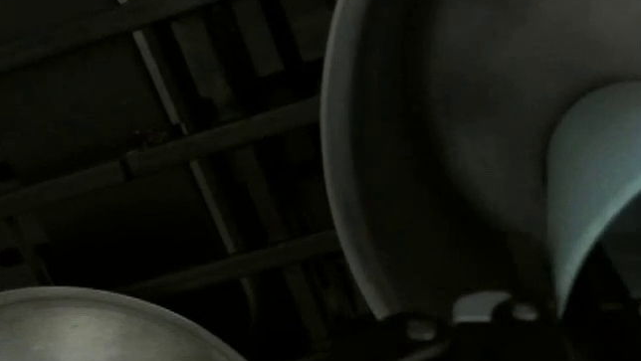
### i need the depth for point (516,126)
Roughly 258 mm.

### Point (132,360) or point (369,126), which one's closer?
Point (369,126).

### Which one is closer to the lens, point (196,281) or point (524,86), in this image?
Point (524,86).

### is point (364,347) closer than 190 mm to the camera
Yes.

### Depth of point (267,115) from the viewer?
Roughly 276 mm.

